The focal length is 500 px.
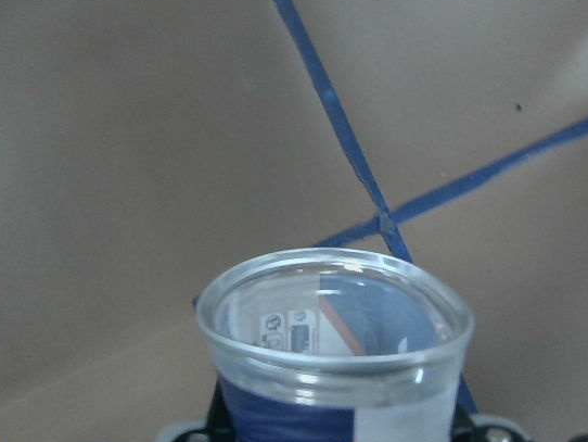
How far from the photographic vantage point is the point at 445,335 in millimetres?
179

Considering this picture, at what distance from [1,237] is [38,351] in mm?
62

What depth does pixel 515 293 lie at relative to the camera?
0.303 meters

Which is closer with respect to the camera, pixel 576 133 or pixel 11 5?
pixel 11 5

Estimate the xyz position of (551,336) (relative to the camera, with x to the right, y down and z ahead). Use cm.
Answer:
(15.6, 7.0, 30.7)

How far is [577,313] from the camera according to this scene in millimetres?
310

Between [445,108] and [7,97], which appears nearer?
[7,97]

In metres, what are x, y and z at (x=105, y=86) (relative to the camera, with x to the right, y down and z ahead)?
(-0.101, -0.073, 0.268)

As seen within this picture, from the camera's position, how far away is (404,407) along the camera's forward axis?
119 mm

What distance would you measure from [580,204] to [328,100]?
0.559 feet

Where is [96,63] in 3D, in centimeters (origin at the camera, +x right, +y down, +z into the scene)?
(-10.7, -8.5, 26.7)

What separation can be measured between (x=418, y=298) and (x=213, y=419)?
0.100 m

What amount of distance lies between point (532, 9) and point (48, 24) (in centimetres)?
28.3

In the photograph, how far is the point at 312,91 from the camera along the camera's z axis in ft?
0.935

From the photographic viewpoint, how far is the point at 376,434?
0.114 metres

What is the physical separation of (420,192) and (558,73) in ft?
0.387

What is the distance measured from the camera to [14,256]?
0.260 m

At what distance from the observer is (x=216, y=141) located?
276 millimetres

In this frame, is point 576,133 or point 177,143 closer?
point 177,143

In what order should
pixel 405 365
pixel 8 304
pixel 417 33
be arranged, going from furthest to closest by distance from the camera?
pixel 417 33 → pixel 8 304 → pixel 405 365

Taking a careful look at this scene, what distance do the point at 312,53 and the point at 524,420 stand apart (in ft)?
0.823

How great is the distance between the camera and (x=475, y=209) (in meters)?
0.300

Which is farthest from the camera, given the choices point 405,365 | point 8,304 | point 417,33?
point 417,33
